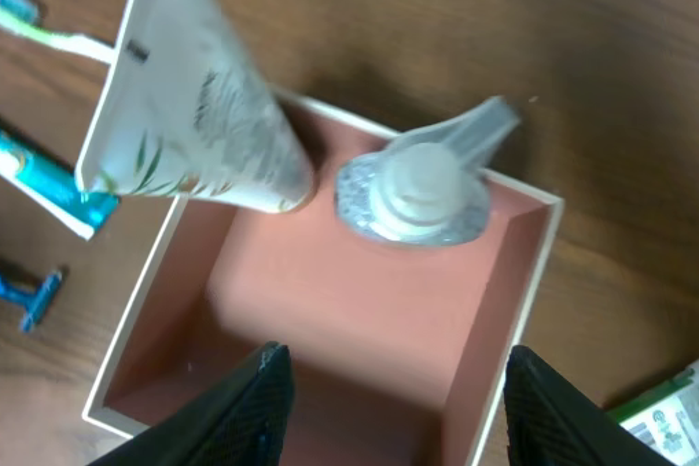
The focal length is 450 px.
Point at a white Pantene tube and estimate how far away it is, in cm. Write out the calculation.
Position in the image: (191, 136)
Endpoints: (193, 196), (216, 3)
Span in the image = √((216 − 193)² + (196 − 3)²) = 194 px
True span ≈ 6.7 cm
Distance from the camera = focal length × true span ÷ span in the image = 450 × 6.7 ÷ 194 = 15.5 cm
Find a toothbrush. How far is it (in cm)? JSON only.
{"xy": [4, 7], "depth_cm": 31.8}
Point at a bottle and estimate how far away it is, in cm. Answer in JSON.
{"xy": [404, 184], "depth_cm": 15.5}
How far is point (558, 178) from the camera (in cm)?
33.3
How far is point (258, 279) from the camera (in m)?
0.32
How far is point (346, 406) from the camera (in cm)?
30.7
